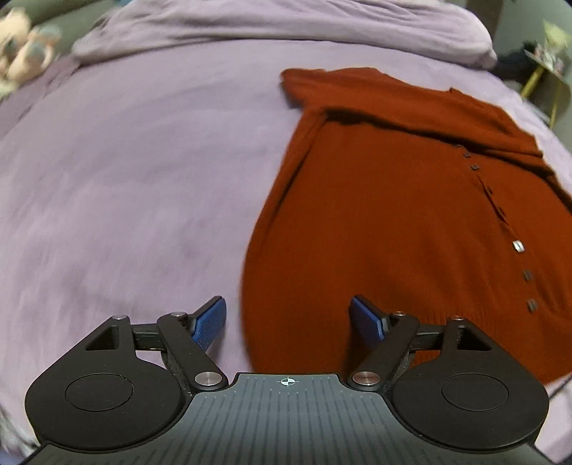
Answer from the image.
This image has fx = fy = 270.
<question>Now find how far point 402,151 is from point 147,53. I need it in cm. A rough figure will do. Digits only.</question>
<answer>77</answer>
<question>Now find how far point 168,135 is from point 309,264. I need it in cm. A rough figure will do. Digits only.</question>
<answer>24</answer>
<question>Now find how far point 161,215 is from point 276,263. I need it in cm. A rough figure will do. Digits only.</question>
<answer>11</answer>
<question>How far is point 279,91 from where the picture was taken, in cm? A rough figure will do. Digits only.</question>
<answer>36</answer>
